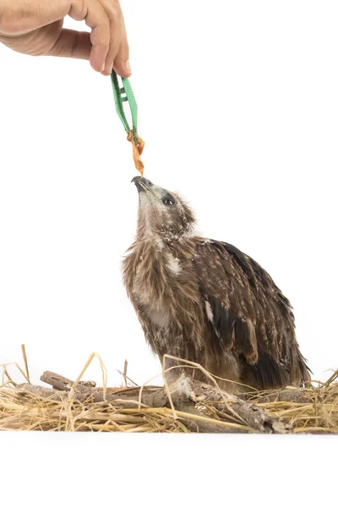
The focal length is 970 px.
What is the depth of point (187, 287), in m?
1.269
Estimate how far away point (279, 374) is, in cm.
133.9
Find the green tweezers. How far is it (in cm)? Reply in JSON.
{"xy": [125, 98], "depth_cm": 135.4}
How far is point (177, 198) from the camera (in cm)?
134.9
